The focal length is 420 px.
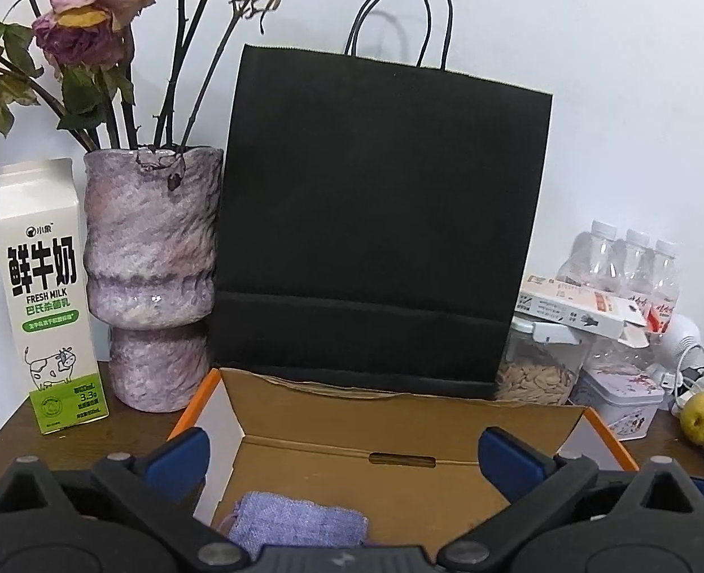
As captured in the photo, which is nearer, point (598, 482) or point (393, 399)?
point (598, 482)

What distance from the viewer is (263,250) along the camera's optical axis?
1.062ft

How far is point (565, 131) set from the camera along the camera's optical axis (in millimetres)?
419

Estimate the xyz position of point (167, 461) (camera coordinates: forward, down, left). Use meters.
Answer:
(0.103, 0.048, 0.052)

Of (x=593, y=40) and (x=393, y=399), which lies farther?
(x=593, y=40)

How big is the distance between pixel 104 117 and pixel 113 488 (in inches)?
12.13

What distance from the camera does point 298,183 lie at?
0.312 metres

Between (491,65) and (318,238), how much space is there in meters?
0.277

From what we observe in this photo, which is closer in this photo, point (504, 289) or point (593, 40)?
point (504, 289)

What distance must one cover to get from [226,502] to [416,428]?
0.536 feet

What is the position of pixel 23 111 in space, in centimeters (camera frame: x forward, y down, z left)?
(35.2, -21.9, 38.3)

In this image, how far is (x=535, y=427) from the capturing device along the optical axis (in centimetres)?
32.9

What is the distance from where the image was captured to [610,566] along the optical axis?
0.147 feet

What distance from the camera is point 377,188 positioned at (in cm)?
31.7

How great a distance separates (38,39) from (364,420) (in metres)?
0.373

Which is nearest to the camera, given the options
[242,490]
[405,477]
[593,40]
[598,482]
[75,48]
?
[598,482]

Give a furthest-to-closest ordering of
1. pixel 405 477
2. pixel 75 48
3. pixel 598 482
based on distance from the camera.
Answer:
pixel 405 477 → pixel 75 48 → pixel 598 482

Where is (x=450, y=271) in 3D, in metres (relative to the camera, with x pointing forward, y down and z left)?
(0.335, -0.013, -0.079)

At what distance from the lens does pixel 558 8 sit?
370mm

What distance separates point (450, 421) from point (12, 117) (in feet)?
1.396

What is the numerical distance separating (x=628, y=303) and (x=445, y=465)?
0.845 feet

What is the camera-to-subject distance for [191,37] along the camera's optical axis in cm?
24.0

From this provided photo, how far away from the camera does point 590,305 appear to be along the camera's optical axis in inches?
13.98
